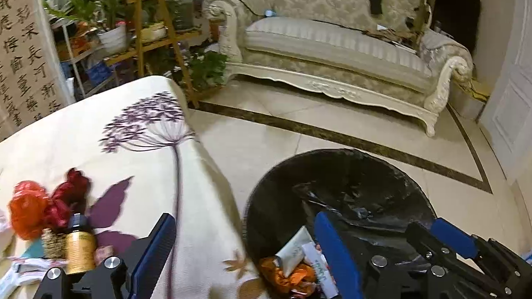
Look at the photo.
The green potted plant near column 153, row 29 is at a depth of 96 centimeters.
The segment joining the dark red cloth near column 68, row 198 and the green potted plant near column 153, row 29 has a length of 112 centimeters.
